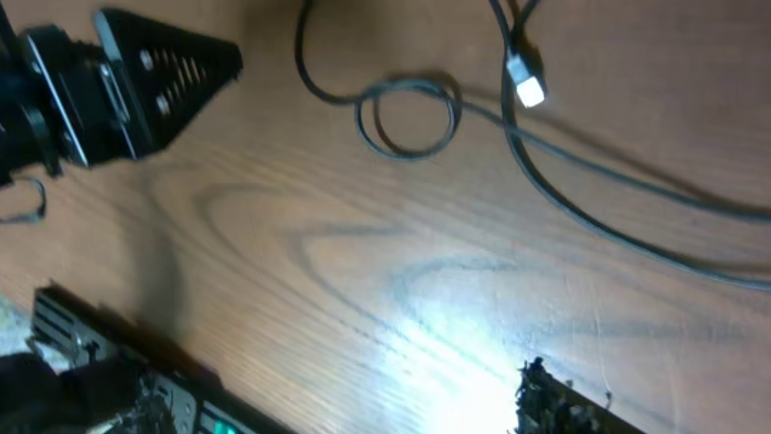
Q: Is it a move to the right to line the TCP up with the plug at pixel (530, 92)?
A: Yes
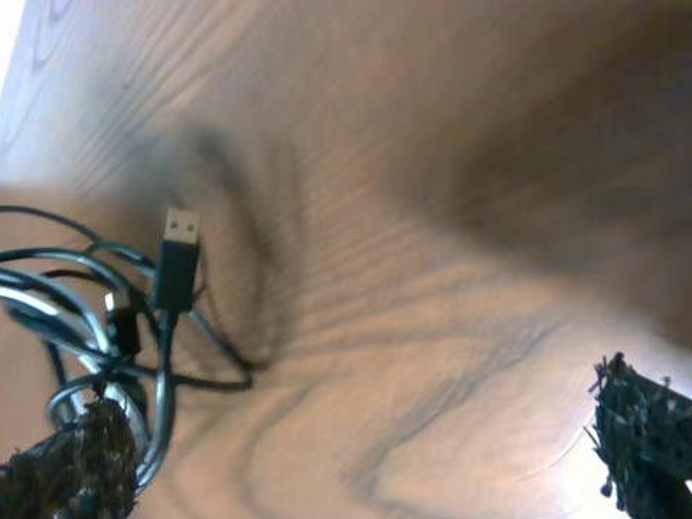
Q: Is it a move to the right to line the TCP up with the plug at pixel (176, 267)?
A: No
